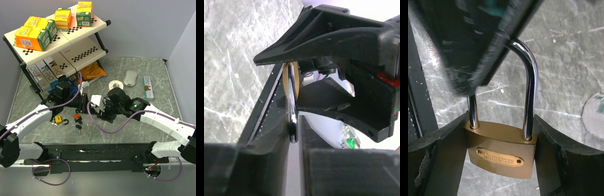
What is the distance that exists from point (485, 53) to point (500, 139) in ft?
0.206

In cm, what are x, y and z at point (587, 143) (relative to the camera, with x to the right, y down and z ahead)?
(18.2, 10.3, 35.9)

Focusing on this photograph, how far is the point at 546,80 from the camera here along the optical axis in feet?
1.061

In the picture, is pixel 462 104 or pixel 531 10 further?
pixel 462 104

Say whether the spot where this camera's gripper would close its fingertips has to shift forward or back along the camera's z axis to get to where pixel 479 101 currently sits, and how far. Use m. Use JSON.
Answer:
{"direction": "forward", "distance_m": 0.159}

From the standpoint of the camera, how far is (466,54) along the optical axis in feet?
0.252

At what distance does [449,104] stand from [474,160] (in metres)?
0.189

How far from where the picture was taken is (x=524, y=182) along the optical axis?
34.7 centimetres

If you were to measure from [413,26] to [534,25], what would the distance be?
218 millimetres

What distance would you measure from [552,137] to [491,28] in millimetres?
64

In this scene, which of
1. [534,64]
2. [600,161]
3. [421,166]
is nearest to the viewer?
[600,161]

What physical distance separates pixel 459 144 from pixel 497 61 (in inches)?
2.48

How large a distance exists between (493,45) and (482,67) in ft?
0.043

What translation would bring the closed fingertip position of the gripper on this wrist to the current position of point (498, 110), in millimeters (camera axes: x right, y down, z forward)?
(-9, 6, 167)

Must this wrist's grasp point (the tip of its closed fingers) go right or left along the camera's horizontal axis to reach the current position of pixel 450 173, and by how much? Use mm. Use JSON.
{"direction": "left", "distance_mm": 27}

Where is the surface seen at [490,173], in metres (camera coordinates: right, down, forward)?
(-0.033, 0.155, 0.331)

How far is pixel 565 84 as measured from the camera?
0.331 metres

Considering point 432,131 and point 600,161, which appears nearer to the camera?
point 600,161

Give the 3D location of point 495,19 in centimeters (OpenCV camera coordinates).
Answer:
(-0.4, -3.2, 6.4)

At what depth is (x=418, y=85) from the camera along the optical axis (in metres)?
0.292

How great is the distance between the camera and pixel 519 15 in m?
0.062

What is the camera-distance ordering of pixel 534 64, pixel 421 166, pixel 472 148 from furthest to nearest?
pixel 472 148, pixel 534 64, pixel 421 166

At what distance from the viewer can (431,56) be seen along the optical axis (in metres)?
0.285

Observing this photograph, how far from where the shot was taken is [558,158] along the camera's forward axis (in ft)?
0.219

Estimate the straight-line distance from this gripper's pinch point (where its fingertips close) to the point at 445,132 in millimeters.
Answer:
62

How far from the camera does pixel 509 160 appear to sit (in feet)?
0.392
